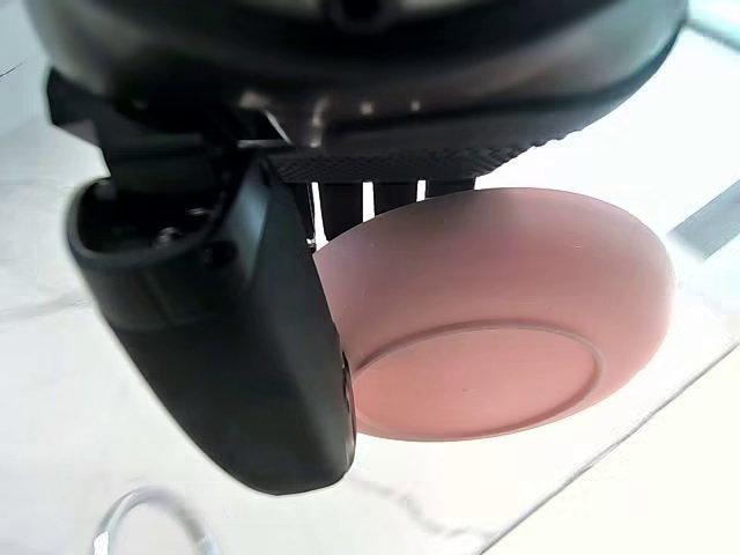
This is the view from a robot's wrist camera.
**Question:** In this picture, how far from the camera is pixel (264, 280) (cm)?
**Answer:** Approximately 5.4 cm.

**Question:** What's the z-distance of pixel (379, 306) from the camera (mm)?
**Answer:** Somewhere near 95 mm.

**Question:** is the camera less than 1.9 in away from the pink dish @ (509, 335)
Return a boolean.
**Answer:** False

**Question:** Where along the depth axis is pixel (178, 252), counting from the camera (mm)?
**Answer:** The camera is 46 mm from pixel (178, 252).

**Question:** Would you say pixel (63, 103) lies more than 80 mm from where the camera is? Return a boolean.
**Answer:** False

